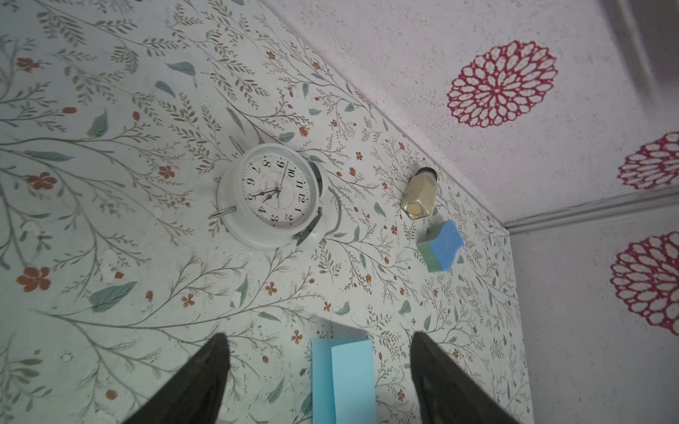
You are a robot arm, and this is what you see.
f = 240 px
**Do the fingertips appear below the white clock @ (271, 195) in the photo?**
yes

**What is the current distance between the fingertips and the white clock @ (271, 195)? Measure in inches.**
7.5 inches

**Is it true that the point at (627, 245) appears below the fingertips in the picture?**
no

